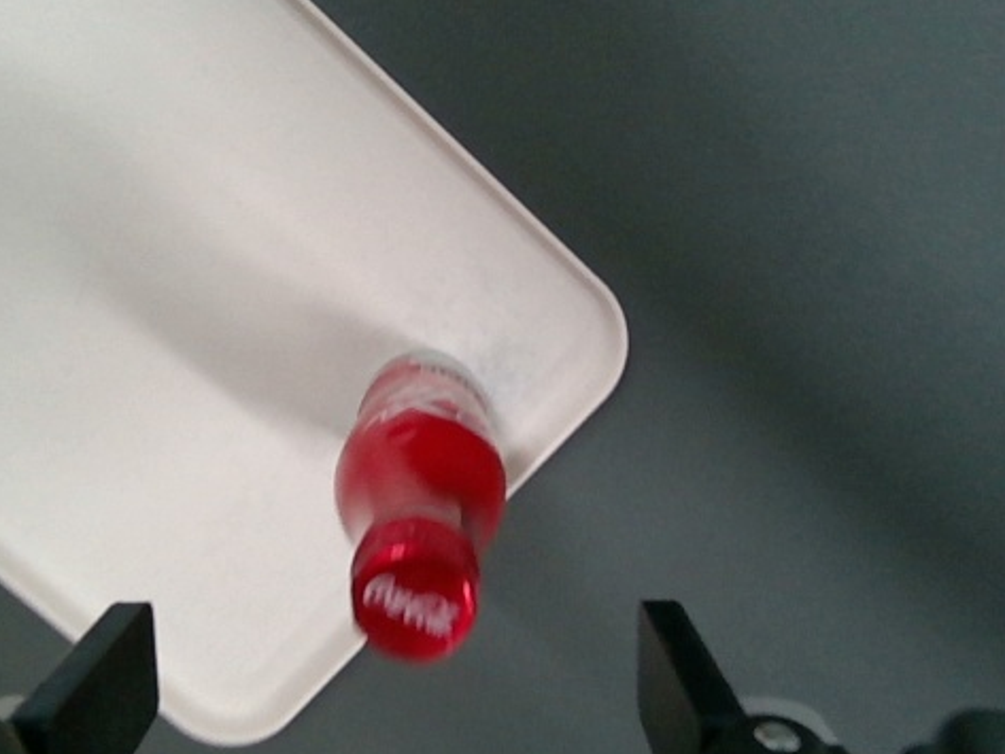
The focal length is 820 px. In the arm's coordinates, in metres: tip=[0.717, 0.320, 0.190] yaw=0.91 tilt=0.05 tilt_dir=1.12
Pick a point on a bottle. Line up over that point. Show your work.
Bottle: pixel (421, 472)
Where the gripper would land: (389, 575)
Offset right in the picture ≈ 0.008 m
Offset up in the picture ≈ 0.009 m
Picture right, in the arm's axes = (cos(yaw), sin(yaw)) = (cos(0.91), sin(0.91)) = (0.614, 0.790)
Picture up, in the arm's axes = (-sin(yaw), cos(yaw)) = (-0.790, 0.614)
Move = offset right × picture right + offset up × picture up = 0.008 × (0.614, 0.790) + 0.009 × (-0.790, 0.614) = (-0.002, 0.012) m
Target = tip + move = (0.717, 0.320) + (-0.002, 0.012) = (0.715, 0.332) m
Distance to move = √((-0.002)² + 0.012²) = 0.012 m
Lined up before the move (within 0.02 m)? 0.012 < 0.02, so yes
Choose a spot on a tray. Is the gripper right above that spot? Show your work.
Tray: pixel (100, 224)
Where the gripper would land: (389, 575)
Offset right in the picture ≈ -0.120 m
Offset up in the picture ≈ 0.081 m
Picture right, in the arm's axes = (cos(yaw), sin(yaw)) = (cos(0.91), sin(0.91)) = (0.614, 0.790)
Picture up, in the arm's axes = (-sin(yaw), cos(yaw)) = (-0.790, 0.614)
Move = offset right × picture right + offset up × picture up = -0.120 × (0.614, 0.790) + 0.081 × (-0.790, 0.614) = (-0.138, -0.045) m
Target = tip + move = (0.717, 0.320) + (-0.138, -0.045) = (0.579, 0.275) m
Distance to move = √((-0.138)² + (-0.045)²) = 0.145 m
Lined up (within 0.02 m)? 0.145 ≥ 0.02, so no
